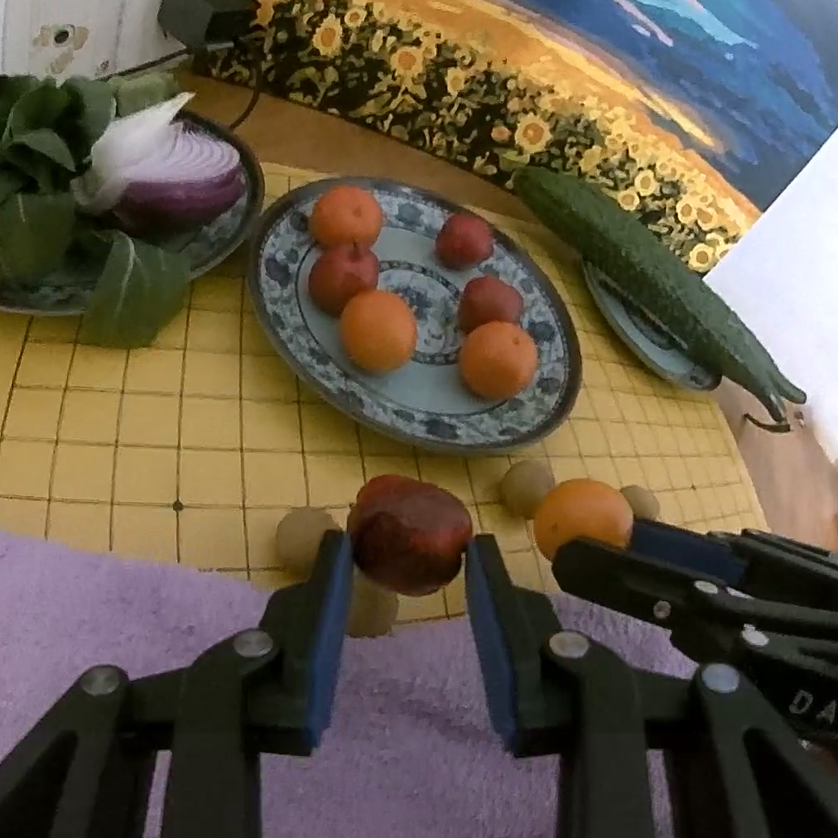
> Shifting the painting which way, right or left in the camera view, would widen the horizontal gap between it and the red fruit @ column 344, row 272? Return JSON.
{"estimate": "right"}
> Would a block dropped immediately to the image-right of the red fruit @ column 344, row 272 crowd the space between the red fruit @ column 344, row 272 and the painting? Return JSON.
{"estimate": "yes"}
